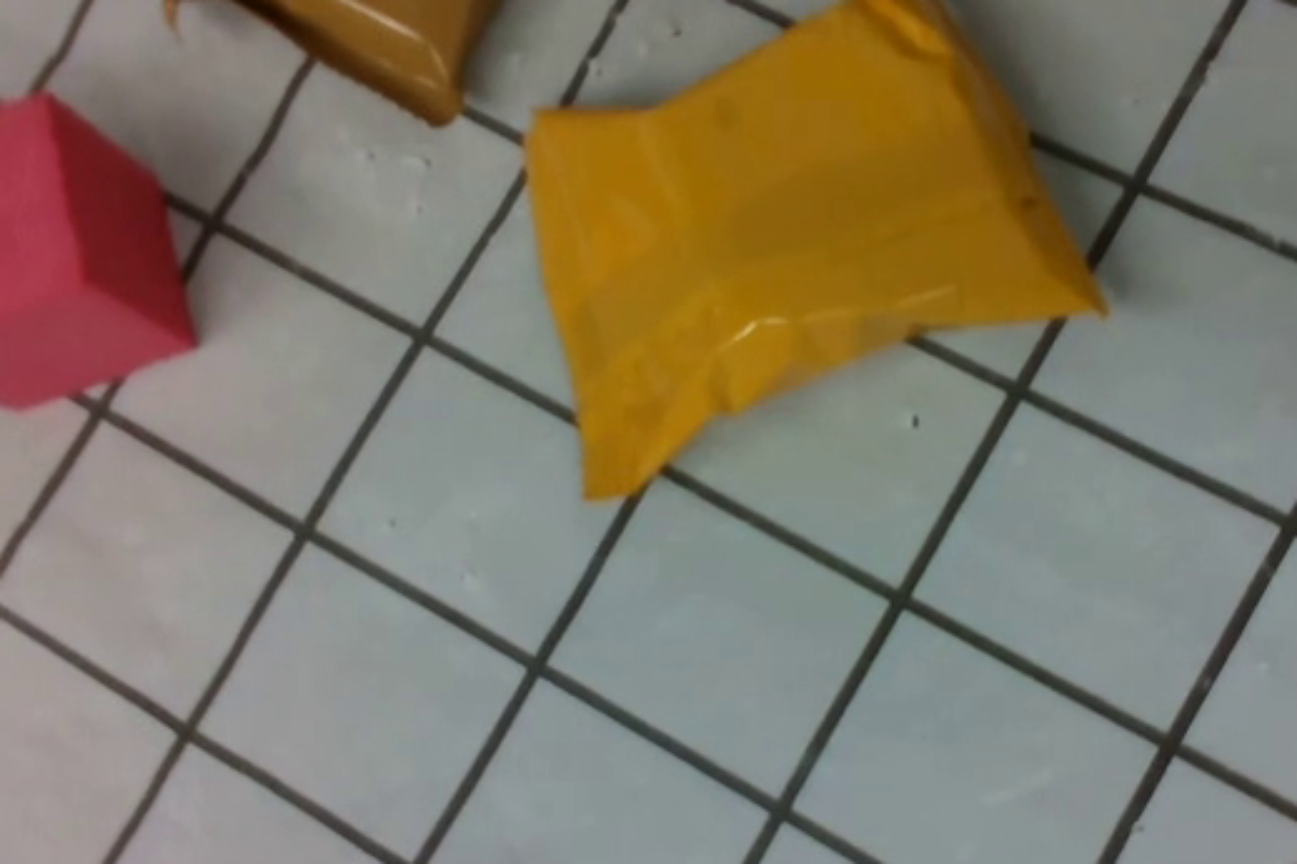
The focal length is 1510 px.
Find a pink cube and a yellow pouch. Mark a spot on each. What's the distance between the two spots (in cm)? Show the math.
Pink cube: at (71, 256), depth ≈ 24.6 cm
Yellow pouch: at (784, 241), depth ≈ 23.7 cm
Difference across the image ≈ 11.4 cm
Depth difference = 24.6 − 23.7 = 0.9 cm
Straight-line distance = √(difference across the image² + depth difference²) = √(11.4² + 0.9²) = 11.4 cm
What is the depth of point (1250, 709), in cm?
24.0
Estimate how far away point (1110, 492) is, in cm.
24.9
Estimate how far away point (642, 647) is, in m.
0.256
